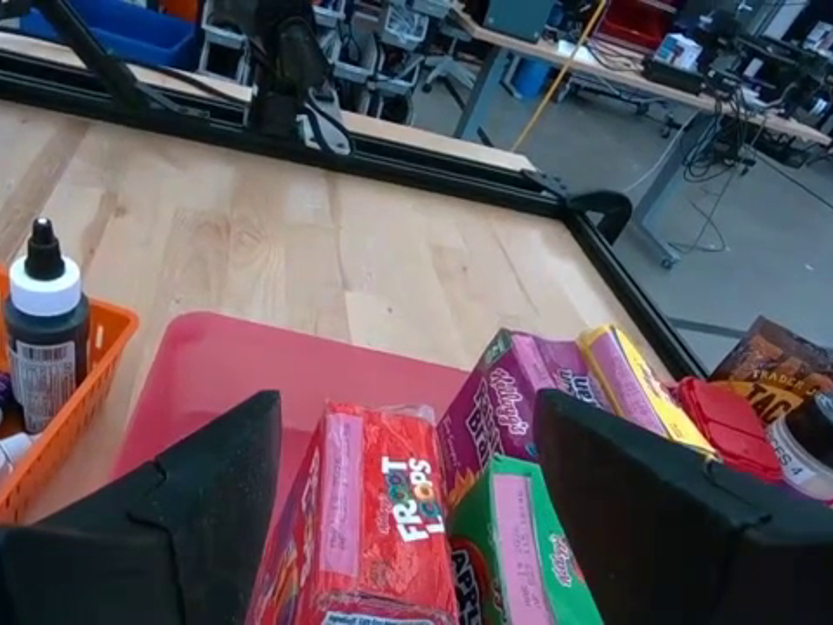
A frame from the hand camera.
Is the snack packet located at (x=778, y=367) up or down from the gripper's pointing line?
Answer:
Down
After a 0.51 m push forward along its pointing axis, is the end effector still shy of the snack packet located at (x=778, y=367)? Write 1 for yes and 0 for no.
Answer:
0
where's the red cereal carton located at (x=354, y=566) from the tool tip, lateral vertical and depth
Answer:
0.010 m left, 0.063 m down, 0.024 m forward
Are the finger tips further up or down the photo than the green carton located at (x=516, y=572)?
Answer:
Up
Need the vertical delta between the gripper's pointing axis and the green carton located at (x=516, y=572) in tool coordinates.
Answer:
0.077 m down
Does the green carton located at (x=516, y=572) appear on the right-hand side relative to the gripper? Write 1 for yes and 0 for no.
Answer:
1
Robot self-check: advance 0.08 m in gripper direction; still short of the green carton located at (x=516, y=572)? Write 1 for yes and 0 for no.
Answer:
0
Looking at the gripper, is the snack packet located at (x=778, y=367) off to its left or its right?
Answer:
Right
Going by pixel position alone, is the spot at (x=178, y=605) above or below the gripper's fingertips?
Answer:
Below
